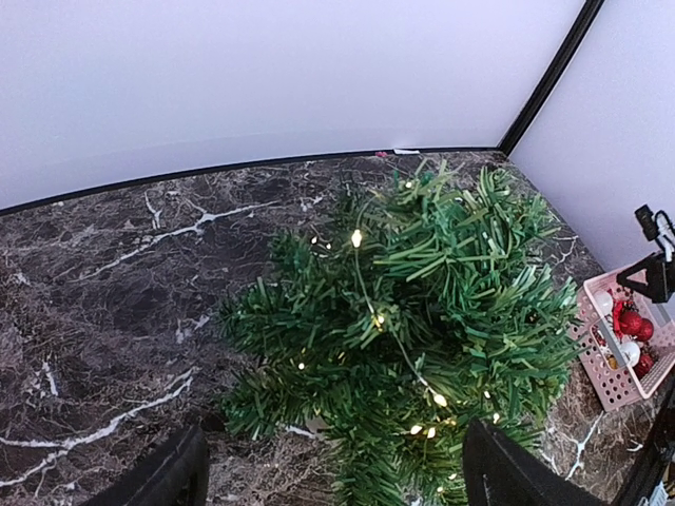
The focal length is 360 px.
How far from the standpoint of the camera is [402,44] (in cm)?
50.9

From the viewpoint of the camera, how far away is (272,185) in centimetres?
51.7

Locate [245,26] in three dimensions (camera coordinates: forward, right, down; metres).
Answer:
(0.383, -0.104, -0.284)

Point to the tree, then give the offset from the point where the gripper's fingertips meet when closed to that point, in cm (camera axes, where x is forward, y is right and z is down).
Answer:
[422,306], offset (5.9, 3.8, -3.2)

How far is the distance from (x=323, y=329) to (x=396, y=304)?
3.5 centimetres

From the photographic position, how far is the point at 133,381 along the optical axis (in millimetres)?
300

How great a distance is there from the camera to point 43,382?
264mm

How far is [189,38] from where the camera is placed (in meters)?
0.36

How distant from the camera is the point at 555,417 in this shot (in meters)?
0.39

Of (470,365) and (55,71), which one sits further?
(55,71)

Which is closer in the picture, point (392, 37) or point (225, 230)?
point (225, 230)

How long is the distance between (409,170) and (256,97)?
0.31 meters

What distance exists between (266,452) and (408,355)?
0.22 meters

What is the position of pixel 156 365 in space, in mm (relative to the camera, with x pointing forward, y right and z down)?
(317, -169, 109)

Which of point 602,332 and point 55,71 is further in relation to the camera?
point 602,332

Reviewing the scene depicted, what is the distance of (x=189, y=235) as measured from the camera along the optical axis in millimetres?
423

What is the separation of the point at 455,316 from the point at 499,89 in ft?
2.51

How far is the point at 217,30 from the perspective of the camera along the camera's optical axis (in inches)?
14.57
